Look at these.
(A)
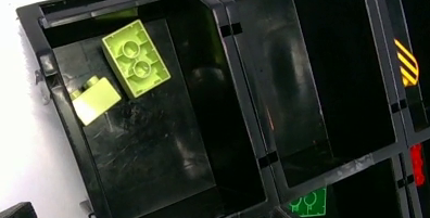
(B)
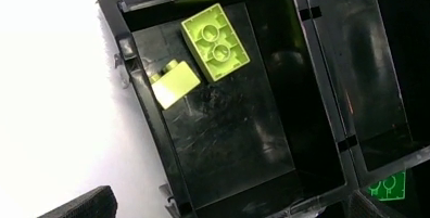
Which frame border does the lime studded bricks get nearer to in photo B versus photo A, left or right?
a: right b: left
a
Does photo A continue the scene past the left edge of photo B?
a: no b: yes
a
